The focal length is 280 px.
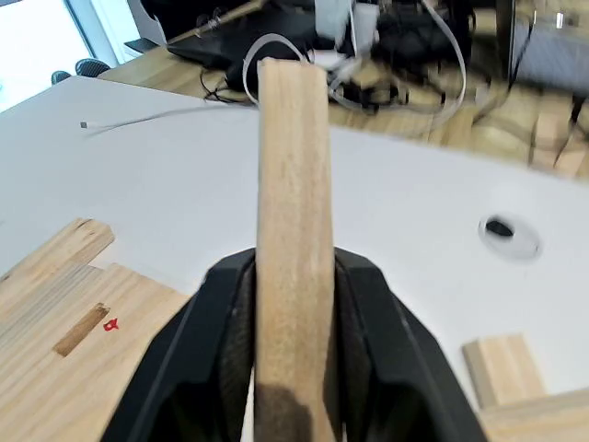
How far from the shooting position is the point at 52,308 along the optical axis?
0.213 metres

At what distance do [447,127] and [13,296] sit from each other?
1.807 feet

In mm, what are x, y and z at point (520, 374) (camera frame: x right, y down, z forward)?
(149, 90, 182)

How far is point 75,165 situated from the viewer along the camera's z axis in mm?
355

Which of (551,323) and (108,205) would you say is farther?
(108,205)

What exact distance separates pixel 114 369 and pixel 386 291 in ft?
0.634

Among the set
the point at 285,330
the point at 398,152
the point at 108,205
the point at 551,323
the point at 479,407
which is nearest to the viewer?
the point at 285,330

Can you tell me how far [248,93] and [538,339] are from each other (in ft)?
1.605

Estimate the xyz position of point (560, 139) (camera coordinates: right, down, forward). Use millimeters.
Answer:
(380, -139, 394)

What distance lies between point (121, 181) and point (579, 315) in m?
0.475

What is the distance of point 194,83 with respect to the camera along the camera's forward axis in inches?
20.94

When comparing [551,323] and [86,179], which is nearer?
[551,323]

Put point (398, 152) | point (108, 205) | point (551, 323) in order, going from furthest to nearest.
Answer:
point (398, 152), point (108, 205), point (551, 323)

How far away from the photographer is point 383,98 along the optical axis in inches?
18.25

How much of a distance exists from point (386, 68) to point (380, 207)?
38.7 cm

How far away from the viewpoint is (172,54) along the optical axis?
2.073ft

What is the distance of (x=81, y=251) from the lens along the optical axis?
0.827ft

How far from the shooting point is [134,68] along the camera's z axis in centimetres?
58.3

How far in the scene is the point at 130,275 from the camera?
0.226 meters

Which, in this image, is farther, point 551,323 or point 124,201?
point 124,201

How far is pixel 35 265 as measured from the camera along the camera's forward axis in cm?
23.5

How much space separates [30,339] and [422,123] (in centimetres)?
51.7

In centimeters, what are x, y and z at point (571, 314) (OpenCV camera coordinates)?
(23.2, 6.5, 23.0)
